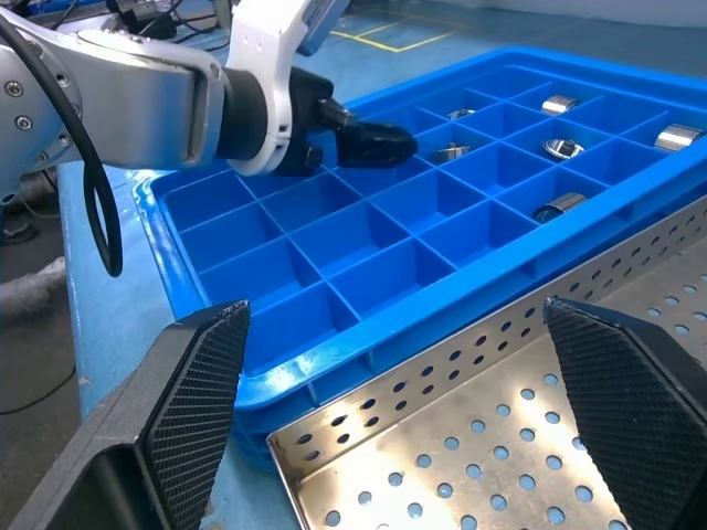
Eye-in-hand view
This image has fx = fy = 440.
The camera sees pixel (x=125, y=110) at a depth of 194 mm.
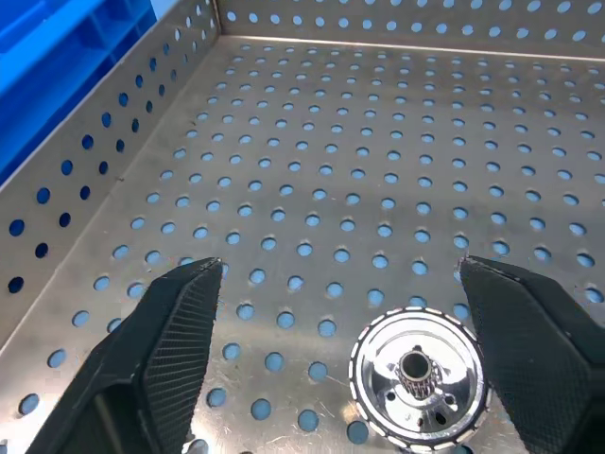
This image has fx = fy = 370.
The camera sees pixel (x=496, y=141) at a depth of 217 mm.
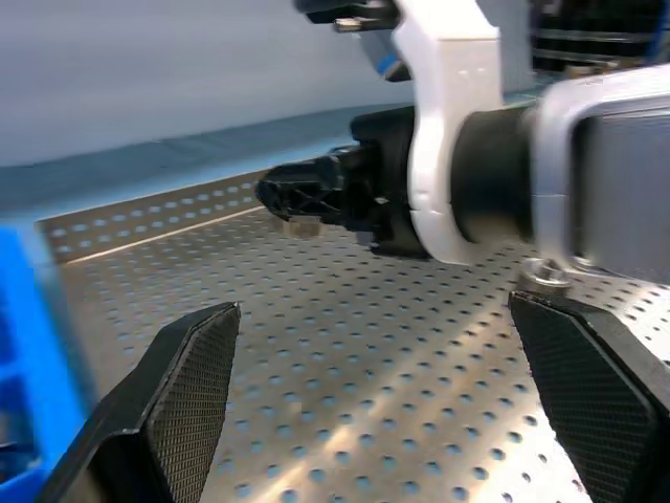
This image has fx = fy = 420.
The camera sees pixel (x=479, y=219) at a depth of 134 mm.
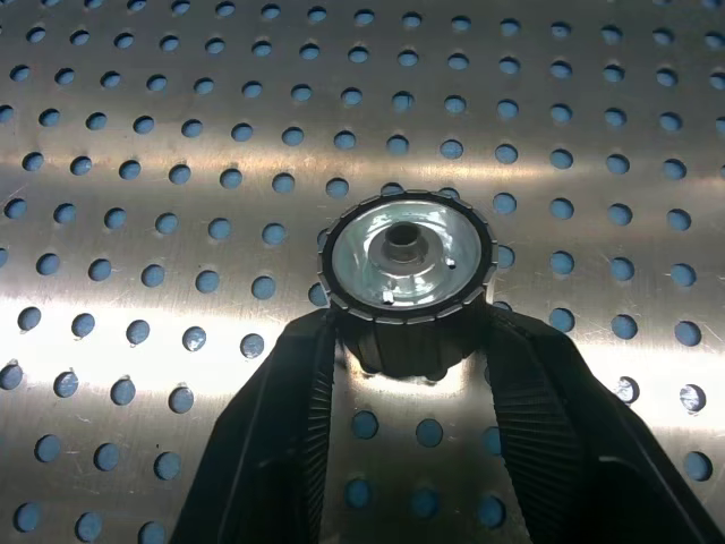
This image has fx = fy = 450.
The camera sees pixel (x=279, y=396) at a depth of 67 mm.
